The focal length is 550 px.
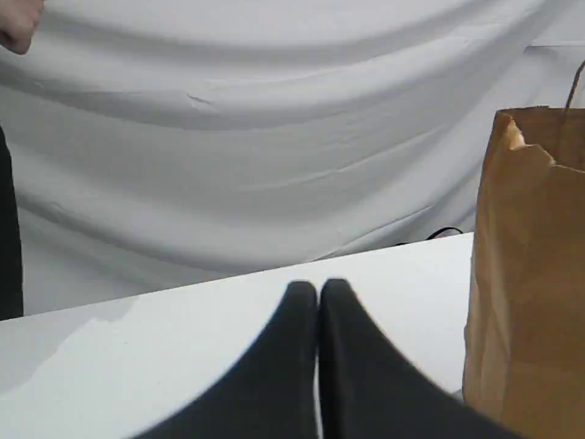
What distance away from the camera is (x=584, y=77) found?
1.380 m

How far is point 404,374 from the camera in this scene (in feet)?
0.261

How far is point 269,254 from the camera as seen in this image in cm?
137.5

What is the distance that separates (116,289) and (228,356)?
83.1 centimetres

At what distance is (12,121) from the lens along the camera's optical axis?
3.535 ft

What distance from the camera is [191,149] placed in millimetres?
1154

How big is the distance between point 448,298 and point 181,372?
314mm

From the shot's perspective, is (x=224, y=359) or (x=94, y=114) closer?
(x=224, y=359)

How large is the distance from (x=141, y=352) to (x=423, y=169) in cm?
95.8

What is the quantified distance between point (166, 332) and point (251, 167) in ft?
2.079

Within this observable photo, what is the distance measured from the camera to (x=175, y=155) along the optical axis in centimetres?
115.8

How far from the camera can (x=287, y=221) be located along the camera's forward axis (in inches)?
52.94

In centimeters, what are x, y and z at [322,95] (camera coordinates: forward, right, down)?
(114.6, 6.2, -26.2)

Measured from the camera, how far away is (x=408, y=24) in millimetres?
1106

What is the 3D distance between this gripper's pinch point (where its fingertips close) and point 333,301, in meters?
0.019

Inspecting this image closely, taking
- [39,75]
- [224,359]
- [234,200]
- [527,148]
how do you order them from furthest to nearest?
1. [234,200]
2. [39,75]
3. [224,359]
4. [527,148]

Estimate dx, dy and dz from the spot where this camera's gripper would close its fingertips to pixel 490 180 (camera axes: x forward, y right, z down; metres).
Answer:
(0.255, 0.132, -0.049)

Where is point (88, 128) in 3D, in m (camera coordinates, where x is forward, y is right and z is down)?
(1.099, -0.403, -0.181)

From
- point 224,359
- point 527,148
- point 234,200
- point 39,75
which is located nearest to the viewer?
point 527,148

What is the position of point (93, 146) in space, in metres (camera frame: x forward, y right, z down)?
(1.125, -0.402, -0.148)

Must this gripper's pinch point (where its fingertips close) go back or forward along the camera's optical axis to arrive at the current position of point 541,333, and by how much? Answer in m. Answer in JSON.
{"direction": "forward", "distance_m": 0.208}

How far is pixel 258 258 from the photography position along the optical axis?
1.370m

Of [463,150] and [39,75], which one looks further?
[463,150]

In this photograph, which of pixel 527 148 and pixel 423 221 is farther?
pixel 423 221

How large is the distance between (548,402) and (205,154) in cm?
92.4

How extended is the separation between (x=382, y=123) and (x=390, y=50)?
176 millimetres

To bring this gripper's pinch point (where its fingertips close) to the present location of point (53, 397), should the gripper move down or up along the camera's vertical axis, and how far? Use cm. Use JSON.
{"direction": "down", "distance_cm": 14.8}
